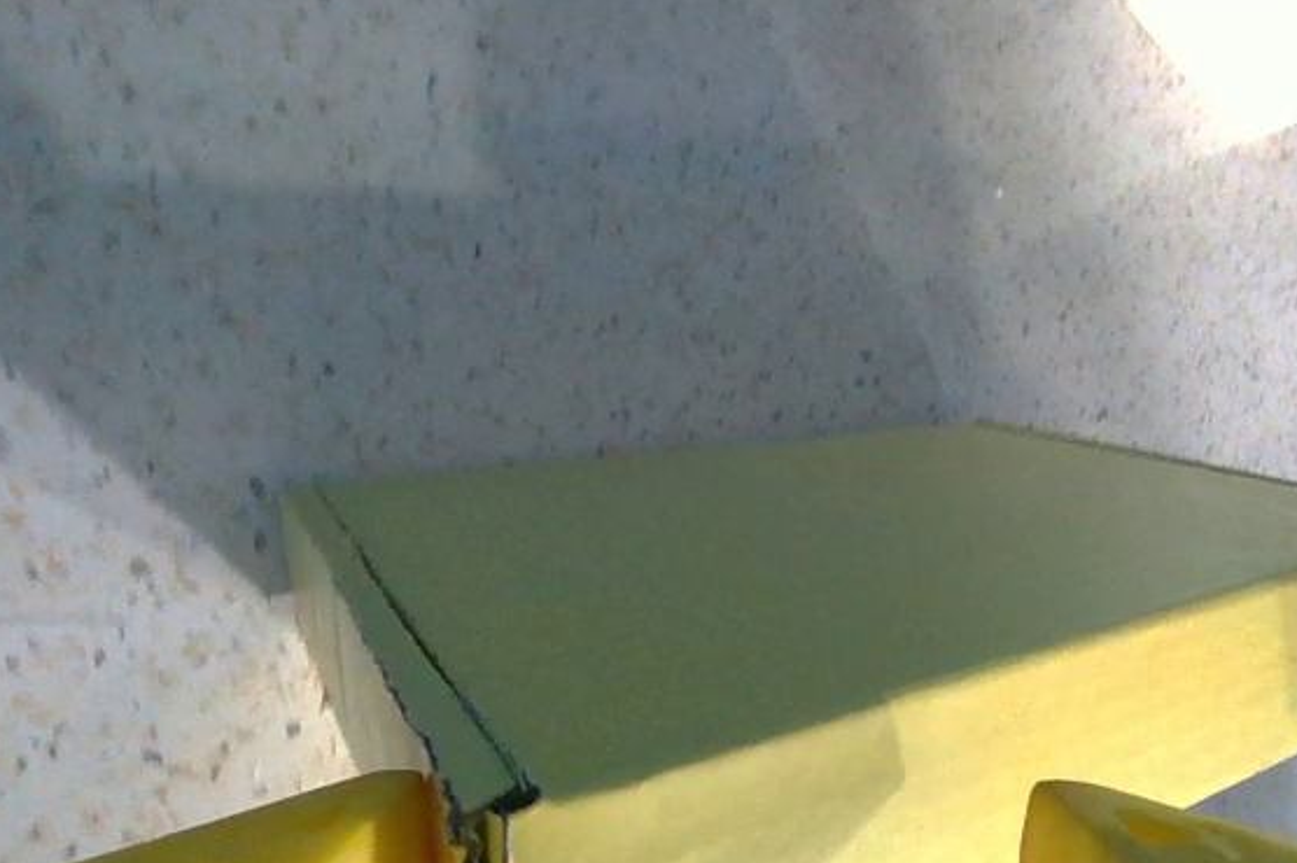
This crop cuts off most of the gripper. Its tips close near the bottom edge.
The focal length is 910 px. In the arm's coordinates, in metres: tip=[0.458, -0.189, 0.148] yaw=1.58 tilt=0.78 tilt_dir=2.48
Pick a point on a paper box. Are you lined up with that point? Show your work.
Paper box: pixel (735, 700)
Spot straight below the gripper: (730, 829)
Gap right in the picture ≈ -0.001 m
Gap up in the picture ≈ 0.013 m
Picture right, in the arm's axes = (cos(yaw), sin(yaw)) = (cos(1.58), sin(1.58)) = (-0.009, 1.000)
Picture up, in the arm's axes = (-sin(yaw), cos(yaw)) = (-1.000, -0.009)
Move = gap right × picture right + gap up × picture up = -0.001 × (-0.009, 1.000) + 0.013 × (-1.000, -0.009) = (-0.013, -0.001) m
New position = tip + move = (0.458, -0.189) + (-0.013, -0.001) = (0.445, -0.190) m
Distance to move = √((-0.013)² + (-0.001)²) = 0.013 m
Lined up (within 0.02 m)? 0.013 < 0.02, so yes
